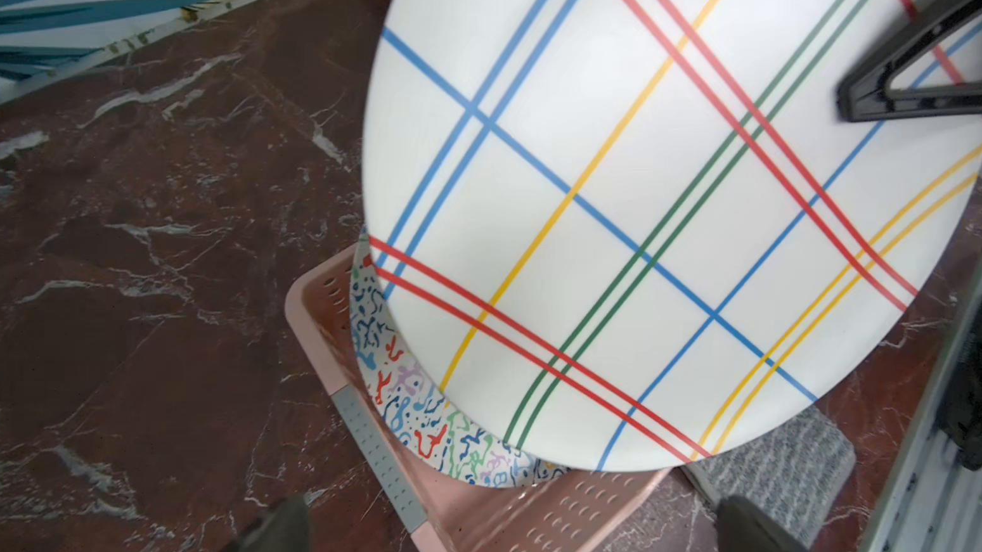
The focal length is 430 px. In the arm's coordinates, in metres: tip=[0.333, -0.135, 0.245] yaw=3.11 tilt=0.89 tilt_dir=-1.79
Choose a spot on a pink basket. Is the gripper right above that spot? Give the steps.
Pink basket: pixel (500, 542)
Where the gripper would land: (437, 481)
Offset right in the image ≈ 0.044 m
Offset up in the image ≈ -0.036 m
Image right, in the arm's axes = (cos(yaw), sin(yaw)) = (cos(3.11), sin(3.11)) = (-1.000, 0.032)
Image up, in the arm's axes = (-sin(yaw), cos(yaw)) = (-0.032, -1.000)
Move = offset right * image right + offset up * image up = 0.044 * (-1.000, 0.032) + (-0.036) * (-0.032, -1.000) = (-0.043, 0.037) m
New position = tip + move = (0.333, -0.135) + (-0.043, 0.037) = (0.290, -0.098) m
Length of the move = sqrt((-0.043)^2 + 0.037^2) = 0.057 m
Lined up (within 0.02 m)? 0.057 >= 0.02, so no
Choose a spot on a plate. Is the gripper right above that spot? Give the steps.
Plate: pixel (652, 246)
Where the gripper would land: (437, 481)
Offset right in the image ≈ 0.068 m
Offset up in the image ≈ 0.086 m
Image right, in the arm's axes = (cos(yaw), sin(yaw)) = (cos(3.11), sin(3.11)) = (-1.000, 0.032)
Image up, in the arm's axes = (-sin(yaw), cos(yaw)) = (-0.032, -1.000)
Move = offset right * image right + offset up * image up = 0.068 * (-1.000, 0.032) + 0.086 * (-0.032, -1.000) = (-0.071, -0.084) m
New position = tip + move = (0.333, -0.135) + (-0.071, -0.084) = (0.262, -0.219) m
Length of the move = sqrt((-0.071)^2 + (-0.084)^2) = 0.110 m
Lined up (within 0.02 m)? 0.110 >= 0.02, so no
